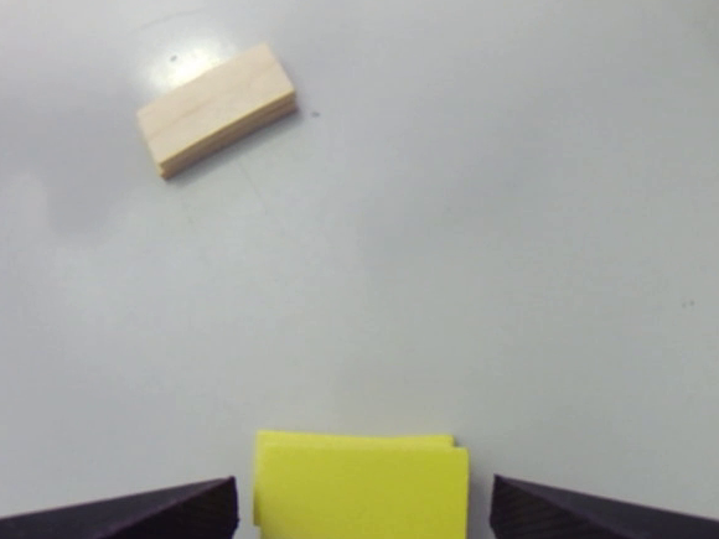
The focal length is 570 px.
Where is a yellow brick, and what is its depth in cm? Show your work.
Pixel: (353, 498)
Endpoints: (254, 494), (466, 497)
Size in pixels = sqrt((466 - 254)**2 + (497 - 494)**2) = 212 px
True size ~ 4.5 cm
Distance = focal length * true size / size in pixels = 570 * 4.5 / 212 = 12.1 cm
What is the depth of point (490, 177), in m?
0.133
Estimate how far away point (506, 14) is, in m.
0.139
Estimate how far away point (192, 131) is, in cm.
13.0
